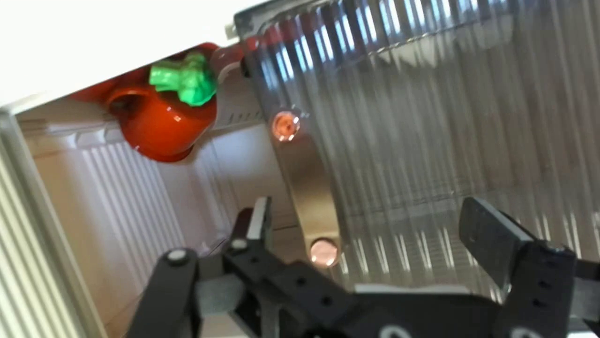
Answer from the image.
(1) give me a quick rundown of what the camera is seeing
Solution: The view is tilted and looks onto a ribbed, see-through plastic panel next to a pale, ribbed surface. A shiny orange-red vessel with a bright green piece against it sits near the upper left, and a metal strip with two copper-coloured round fasteners runs along the panel's edge. Black gripper parts show along the bottom.
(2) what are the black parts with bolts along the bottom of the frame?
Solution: They're the gripper's fingers and linkage.
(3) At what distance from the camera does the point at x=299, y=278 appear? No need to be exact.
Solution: Around 9 cm
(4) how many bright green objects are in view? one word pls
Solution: One
